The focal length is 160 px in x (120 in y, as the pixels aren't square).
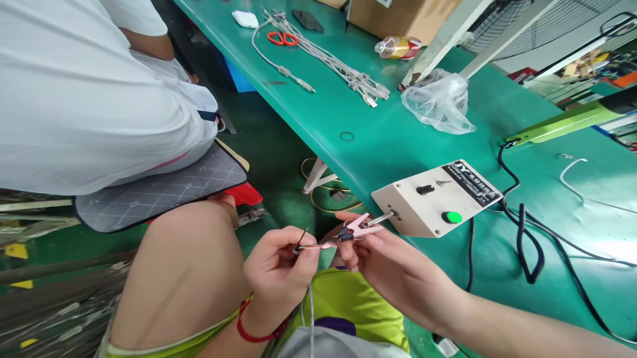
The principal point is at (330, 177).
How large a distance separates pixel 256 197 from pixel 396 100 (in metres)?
0.904

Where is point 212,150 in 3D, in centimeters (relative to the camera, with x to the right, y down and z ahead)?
(-38.6, -11.7, 50.8)

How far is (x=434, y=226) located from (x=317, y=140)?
0.236 metres

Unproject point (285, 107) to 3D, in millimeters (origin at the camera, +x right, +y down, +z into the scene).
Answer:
(-89, -182, 305)

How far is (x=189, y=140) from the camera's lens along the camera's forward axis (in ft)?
1.203

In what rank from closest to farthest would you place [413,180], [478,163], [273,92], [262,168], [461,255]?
[413,180]
[461,255]
[273,92]
[478,163]
[262,168]

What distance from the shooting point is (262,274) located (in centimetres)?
15.4

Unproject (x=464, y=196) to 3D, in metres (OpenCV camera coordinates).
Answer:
(0.179, 0.034, 0.208)

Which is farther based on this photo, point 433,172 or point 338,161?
point 338,161

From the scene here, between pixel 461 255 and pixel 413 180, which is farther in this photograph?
pixel 461 255

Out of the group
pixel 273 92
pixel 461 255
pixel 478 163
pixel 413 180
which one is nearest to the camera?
pixel 413 180

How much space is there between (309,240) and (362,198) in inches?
4.57

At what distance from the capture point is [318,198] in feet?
3.630

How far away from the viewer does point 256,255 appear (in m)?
0.152

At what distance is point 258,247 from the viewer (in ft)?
0.504

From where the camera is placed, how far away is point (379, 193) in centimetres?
22.2

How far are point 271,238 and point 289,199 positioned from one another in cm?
87.9

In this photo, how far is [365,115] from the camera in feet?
1.153

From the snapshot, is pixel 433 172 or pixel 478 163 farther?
pixel 478 163

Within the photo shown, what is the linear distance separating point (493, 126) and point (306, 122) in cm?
60.8

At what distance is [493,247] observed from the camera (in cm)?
25.3

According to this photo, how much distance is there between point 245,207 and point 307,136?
2.540ft

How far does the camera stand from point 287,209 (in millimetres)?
973
